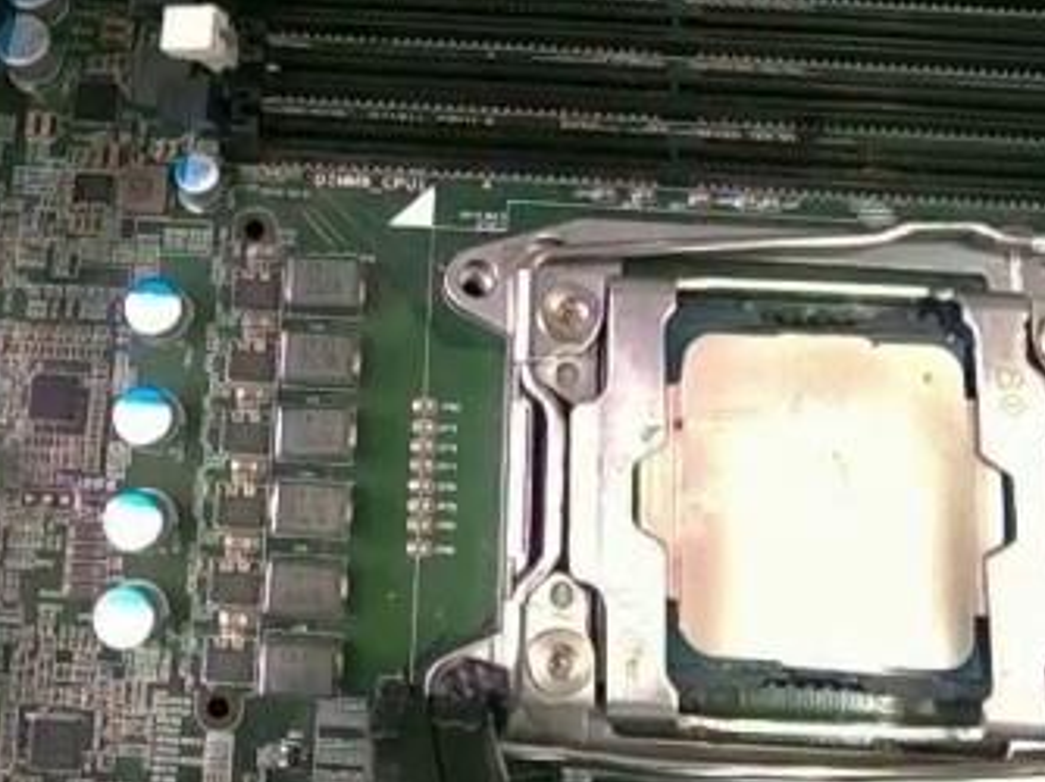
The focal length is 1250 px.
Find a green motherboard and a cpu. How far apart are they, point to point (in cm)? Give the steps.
Green motherboard: at (14, 423), depth ≈ 17.6 cm
Cpu: at (830, 495), depth ≈ 16.5 cm
Gap across the image ≈ 11.2 cm
Depth gap = 17.6 - 16.5 = 1.1 cm
Total distance = sqrt(gap across the image^2 + depth gap^2) = sqrt(11.2^2 + 1.1^2) = 11.3 cm
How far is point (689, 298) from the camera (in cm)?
17.4
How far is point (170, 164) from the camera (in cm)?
18.3
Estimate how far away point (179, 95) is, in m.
0.168
